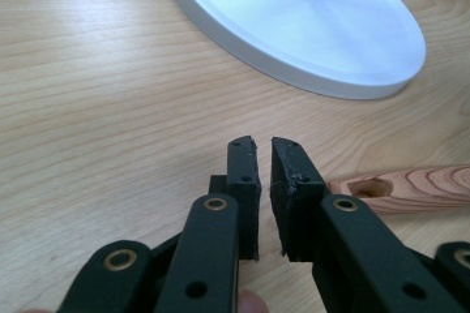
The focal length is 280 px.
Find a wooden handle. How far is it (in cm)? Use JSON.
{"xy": [436, 188], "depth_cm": 12.8}
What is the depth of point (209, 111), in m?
0.14
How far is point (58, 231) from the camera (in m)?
0.09
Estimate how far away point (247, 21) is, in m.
0.17
